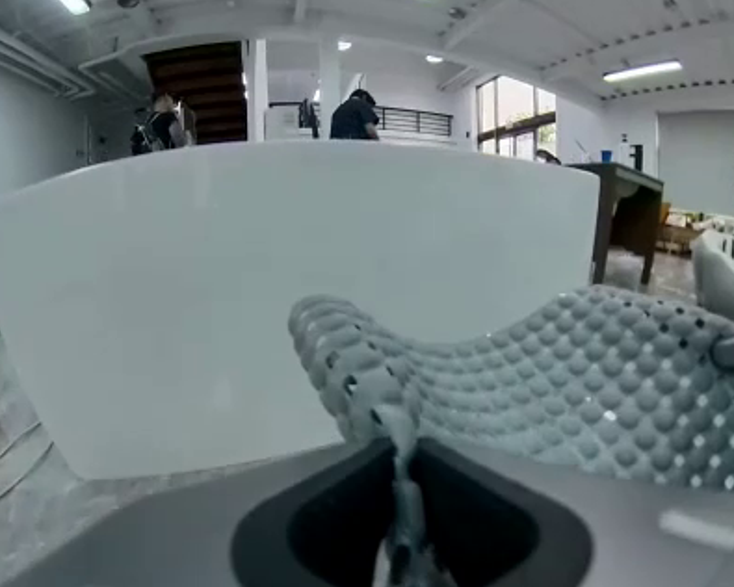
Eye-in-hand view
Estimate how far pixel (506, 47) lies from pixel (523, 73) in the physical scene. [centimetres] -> 55 cm
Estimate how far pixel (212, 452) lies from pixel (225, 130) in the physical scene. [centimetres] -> 484 cm
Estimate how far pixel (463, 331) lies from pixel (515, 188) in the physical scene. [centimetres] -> 31 cm
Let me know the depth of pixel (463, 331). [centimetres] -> 55 cm
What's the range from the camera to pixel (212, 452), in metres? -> 0.47 m
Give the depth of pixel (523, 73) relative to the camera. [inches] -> 127 in
